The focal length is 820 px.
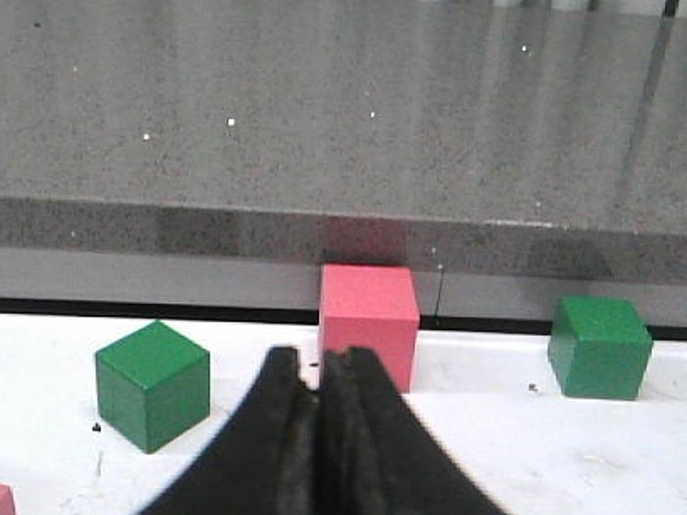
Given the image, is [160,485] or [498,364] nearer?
[160,485]

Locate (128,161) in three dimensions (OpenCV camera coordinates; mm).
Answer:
(-155, -69, 591)

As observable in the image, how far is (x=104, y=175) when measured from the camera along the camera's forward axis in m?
0.570

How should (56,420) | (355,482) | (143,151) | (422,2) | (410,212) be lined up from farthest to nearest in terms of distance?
(422,2) > (143,151) > (410,212) > (56,420) > (355,482)

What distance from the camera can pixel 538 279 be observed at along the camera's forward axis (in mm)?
582

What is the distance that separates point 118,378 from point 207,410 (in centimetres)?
6.2

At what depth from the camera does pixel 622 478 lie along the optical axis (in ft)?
1.621

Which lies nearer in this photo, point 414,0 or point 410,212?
point 410,212

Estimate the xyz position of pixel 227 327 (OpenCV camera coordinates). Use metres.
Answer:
(-0.082, 0.050, 0.584)

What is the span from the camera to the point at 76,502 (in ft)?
1.458

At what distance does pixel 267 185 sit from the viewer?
0.574 meters

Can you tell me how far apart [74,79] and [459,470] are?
2.328ft

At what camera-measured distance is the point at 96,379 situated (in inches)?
19.05

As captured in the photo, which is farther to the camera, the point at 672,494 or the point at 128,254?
the point at 128,254

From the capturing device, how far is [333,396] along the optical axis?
11.5 cm

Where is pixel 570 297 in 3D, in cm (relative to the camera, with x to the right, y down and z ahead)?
(15.4, 2.7, 56.5)

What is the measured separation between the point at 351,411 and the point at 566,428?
0.455 meters

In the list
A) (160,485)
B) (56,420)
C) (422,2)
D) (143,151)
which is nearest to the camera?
(160,485)

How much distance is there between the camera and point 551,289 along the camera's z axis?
23.11 inches

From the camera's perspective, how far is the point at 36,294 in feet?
1.918

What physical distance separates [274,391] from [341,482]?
14mm

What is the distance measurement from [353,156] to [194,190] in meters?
0.132

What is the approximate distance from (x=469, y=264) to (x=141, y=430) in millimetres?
244
